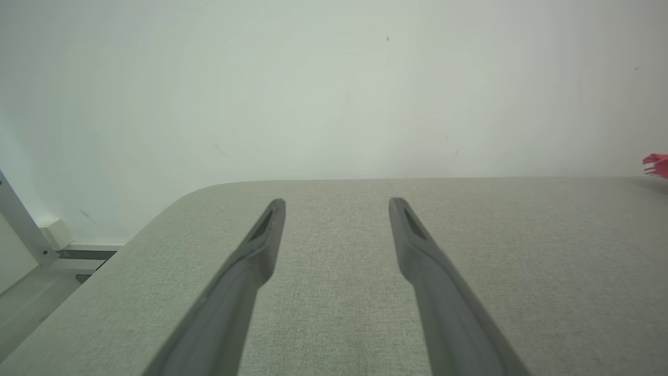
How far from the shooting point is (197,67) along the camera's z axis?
54.7 centimetres

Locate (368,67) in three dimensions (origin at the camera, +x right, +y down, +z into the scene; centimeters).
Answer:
(7.1, -28.2, 53.9)

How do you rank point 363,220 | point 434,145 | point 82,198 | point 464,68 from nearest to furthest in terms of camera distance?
point 363,220, point 464,68, point 434,145, point 82,198

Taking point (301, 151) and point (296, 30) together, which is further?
point (301, 151)

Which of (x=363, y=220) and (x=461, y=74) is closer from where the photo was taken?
(x=363, y=220)

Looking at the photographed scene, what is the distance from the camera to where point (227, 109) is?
585mm

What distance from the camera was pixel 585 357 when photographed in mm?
181

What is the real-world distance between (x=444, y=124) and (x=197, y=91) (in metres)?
0.57

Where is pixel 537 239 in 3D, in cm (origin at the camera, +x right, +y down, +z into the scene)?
(23.6, 4.8, 28.9)

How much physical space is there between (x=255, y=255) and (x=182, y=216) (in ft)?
1.28

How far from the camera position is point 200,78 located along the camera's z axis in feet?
1.83

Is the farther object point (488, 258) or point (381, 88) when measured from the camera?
point (381, 88)

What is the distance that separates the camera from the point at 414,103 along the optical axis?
569 millimetres

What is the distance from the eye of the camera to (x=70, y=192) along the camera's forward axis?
70.6 cm

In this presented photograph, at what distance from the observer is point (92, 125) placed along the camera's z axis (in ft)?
2.01

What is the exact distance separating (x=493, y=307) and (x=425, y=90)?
1.575 feet

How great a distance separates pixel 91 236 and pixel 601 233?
1.20m

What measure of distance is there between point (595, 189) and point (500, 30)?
0.36 metres

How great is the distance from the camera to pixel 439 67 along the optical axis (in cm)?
53.6

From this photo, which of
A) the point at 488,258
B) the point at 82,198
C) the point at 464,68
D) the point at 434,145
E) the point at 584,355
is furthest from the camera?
the point at 82,198

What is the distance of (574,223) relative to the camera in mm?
315

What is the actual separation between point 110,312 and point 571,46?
88.8 centimetres

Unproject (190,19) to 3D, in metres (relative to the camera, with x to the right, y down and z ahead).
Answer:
(-0.297, -0.371, 0.507)
